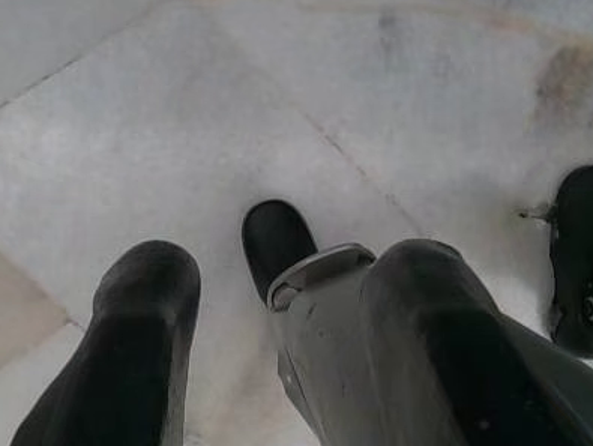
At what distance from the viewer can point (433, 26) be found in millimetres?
608

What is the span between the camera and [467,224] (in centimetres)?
62.8

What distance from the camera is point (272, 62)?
595 millimetres

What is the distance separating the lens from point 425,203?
0.623m

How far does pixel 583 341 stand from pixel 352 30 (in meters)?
0.371

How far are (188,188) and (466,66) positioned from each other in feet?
0.964

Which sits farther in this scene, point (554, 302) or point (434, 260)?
point (554, 302)

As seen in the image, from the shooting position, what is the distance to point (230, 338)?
2.014 feet

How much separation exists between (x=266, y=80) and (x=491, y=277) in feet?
0.983

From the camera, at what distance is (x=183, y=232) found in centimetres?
60.1

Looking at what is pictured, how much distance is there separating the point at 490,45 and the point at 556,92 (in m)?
0.080

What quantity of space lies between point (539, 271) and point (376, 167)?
0.651 ft

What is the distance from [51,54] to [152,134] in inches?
4.76

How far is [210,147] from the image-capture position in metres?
0.597

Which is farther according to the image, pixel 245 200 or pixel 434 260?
pixel 245 200

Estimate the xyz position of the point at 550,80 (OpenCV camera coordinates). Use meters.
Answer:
(0.246, -0.138, 0.624)

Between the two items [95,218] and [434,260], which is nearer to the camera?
[434,260]

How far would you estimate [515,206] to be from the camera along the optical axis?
0.631 meters

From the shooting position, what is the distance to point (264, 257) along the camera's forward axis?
0.577m

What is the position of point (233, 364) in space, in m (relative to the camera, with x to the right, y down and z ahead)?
(-0.064, 0.145, 0.616)

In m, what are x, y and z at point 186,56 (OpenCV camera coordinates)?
(-0.105, -0.159, 0.586)
